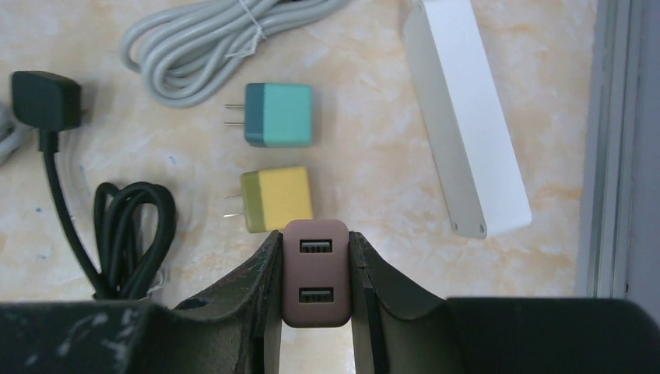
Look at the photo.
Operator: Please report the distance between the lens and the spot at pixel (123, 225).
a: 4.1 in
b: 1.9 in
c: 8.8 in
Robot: c: 8.8 in
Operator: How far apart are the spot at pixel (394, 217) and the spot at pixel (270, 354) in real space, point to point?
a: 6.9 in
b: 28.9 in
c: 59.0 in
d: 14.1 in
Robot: a: 6.9 in
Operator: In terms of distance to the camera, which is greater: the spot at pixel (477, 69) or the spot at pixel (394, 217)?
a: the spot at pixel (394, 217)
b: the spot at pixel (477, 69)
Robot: a: the spot at pixel (394, 217)
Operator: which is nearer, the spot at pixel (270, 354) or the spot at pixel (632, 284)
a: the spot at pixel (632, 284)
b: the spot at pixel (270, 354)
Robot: b: the spot at pixel (270, 354)
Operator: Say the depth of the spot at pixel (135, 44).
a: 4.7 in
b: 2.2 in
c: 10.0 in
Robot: c: 10.0 in
